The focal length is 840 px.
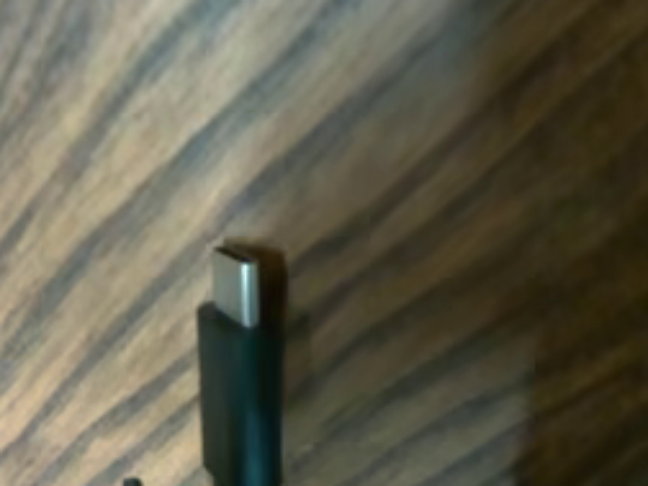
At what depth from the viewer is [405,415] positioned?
0.097 meters

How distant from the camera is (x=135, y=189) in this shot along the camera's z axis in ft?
0.319

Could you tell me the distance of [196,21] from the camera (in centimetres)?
8.6

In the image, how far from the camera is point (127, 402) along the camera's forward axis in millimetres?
112

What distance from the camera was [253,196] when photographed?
0.303 ft

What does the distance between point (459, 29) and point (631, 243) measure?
26mm

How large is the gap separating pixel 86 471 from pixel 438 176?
0.231 feet

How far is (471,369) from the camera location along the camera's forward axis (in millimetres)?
92

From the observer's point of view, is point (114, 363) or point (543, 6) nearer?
point (543, 6)

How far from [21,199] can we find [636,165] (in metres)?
0.071

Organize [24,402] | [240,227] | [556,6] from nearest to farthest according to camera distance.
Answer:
[556,6] → [240,227] → [24,402]

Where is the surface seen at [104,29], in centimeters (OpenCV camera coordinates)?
(-2.3, -2.3, 9.0)

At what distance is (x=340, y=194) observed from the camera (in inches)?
3.48

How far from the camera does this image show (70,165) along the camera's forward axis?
0.325 feet

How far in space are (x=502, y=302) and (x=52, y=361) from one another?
6.2 cm

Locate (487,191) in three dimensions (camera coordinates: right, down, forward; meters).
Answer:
(0.016, -0.005, 0.083)

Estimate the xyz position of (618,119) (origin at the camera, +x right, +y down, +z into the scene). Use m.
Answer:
(0.027, -0.011, 0.075)

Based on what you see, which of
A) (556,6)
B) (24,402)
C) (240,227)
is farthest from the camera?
(24,402)

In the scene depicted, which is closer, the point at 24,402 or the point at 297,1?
the point at 297,1

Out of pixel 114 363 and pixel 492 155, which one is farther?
pixel 114 363

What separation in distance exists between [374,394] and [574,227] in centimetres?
3.2

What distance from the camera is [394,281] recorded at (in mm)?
91
